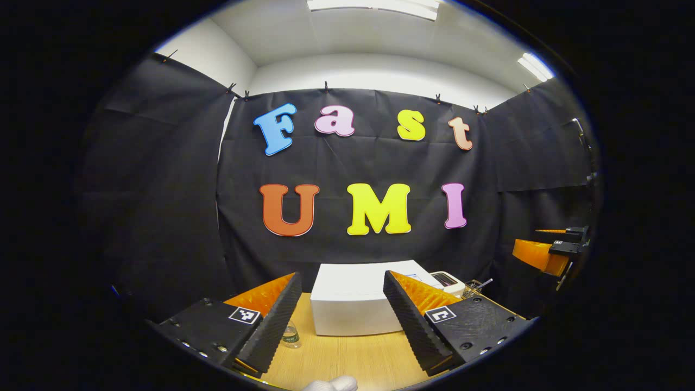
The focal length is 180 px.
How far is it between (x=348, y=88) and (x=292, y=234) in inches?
38.66

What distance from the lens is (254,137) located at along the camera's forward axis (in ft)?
2.572

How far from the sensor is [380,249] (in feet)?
2.707

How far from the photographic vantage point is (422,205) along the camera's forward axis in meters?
0.851

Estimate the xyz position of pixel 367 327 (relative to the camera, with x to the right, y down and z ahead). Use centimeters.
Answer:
(6.2, 42.3, 36.4)

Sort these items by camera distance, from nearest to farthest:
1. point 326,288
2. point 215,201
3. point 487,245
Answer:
point 326,288, point 215,201, point 487,245

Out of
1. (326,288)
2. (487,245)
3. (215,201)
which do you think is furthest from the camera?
(487,245)

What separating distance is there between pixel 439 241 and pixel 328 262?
0.617 meters

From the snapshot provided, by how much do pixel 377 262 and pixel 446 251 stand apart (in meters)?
0.416

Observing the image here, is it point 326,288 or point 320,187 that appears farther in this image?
point 320,187

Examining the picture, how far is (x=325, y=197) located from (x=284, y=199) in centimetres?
20.0

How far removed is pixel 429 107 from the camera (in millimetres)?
881

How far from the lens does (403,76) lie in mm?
875

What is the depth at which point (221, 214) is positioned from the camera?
0.696 m

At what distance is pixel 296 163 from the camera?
80.7cm

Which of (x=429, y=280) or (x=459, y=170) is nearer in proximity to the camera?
(x=429, y=280)

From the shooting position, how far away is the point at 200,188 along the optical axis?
1.948 ft

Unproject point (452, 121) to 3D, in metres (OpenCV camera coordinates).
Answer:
(0.689, -0.562, 0.860)

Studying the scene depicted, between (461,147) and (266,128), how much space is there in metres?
1.138

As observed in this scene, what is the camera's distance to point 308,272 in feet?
2.548

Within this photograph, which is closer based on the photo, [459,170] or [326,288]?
[326,288]

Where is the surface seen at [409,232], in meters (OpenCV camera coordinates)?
(0.331, 0.204, 0.838)

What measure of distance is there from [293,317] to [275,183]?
68.4 cm
